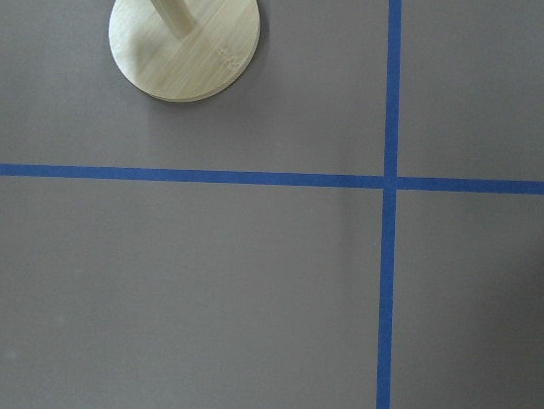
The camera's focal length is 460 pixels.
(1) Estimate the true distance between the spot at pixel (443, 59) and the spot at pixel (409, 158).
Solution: 3.3 inches
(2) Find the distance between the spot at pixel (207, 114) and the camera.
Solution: 15.2 inches
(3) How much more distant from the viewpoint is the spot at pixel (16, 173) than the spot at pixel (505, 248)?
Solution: 2.2 inches
